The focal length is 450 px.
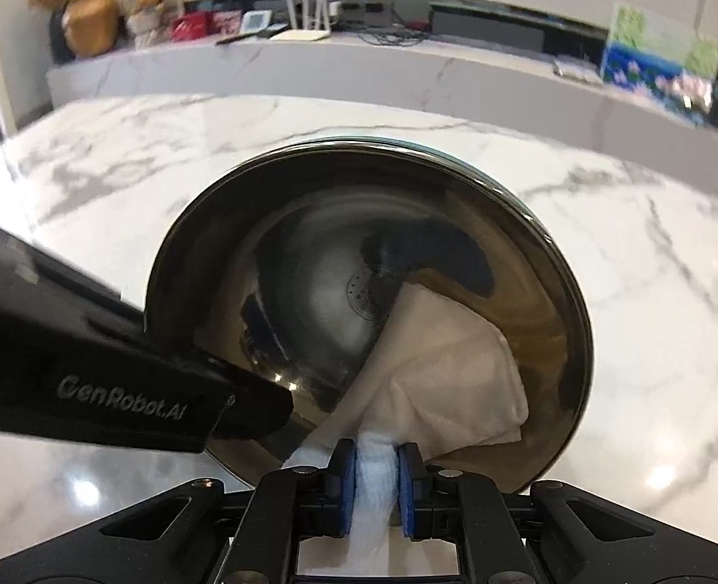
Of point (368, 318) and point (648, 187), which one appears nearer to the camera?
point (368, 318)

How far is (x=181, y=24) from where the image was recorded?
1641 mm

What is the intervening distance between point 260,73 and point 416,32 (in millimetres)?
578

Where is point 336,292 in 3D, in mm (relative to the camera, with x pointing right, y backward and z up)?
(-7, -134, 0)

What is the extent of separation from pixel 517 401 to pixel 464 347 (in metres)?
0.022

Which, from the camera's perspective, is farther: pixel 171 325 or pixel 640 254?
pixel 640 254

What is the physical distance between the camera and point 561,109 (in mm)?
1187

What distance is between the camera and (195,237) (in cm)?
11.3

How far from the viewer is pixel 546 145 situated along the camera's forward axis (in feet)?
1.436

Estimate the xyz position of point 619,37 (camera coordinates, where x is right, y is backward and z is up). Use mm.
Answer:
(824, -1132, 865)

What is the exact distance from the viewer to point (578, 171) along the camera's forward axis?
393 millimetres

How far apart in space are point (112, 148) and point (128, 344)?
0.473 meters

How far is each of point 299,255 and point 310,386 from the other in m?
0.044

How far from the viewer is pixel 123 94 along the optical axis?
70.32 inches

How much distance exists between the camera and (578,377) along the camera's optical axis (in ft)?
0.337

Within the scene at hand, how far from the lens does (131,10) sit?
168.9cm

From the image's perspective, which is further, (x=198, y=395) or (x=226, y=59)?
(x=226, y=59)

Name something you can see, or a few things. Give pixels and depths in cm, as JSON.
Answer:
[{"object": "white cloth", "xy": [444, 378], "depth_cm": 12.9}]
